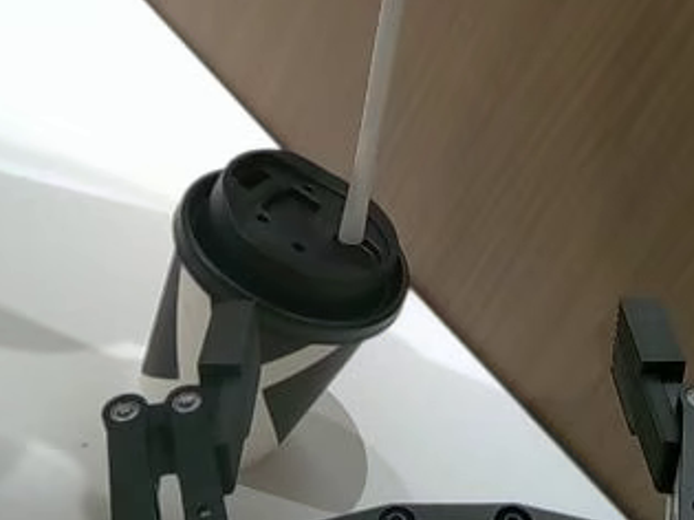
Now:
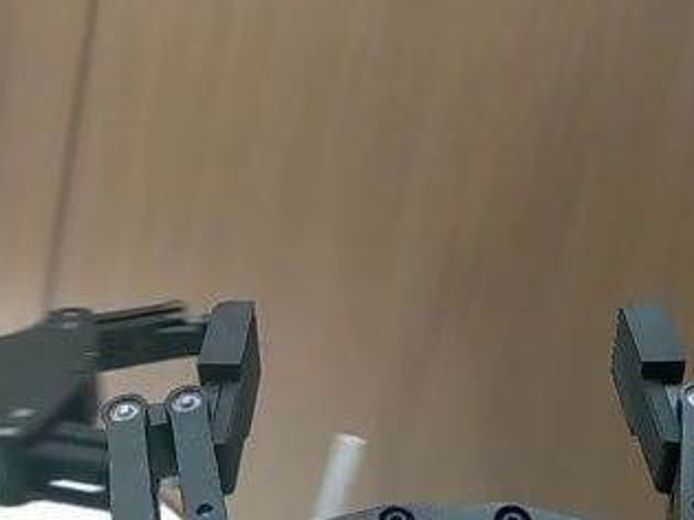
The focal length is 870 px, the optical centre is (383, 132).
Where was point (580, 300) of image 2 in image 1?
out of view
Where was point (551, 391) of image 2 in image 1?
out of view
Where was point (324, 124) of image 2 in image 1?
out of view
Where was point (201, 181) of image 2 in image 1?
out of view
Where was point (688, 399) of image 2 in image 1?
on the gripper
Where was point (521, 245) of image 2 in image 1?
out of view
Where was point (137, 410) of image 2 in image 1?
on the gripper
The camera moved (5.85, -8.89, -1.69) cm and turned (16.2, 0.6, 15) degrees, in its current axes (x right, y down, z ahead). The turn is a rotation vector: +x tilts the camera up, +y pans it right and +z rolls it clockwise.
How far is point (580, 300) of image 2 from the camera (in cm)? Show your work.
Match in image 1: out of view, so can't triangulate
Estimated depth ≈ 40.4 cm
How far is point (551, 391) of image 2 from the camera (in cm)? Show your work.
Match in image 1: out of view, so can't triangulate
Estimated depth ≈ 41.3 cm
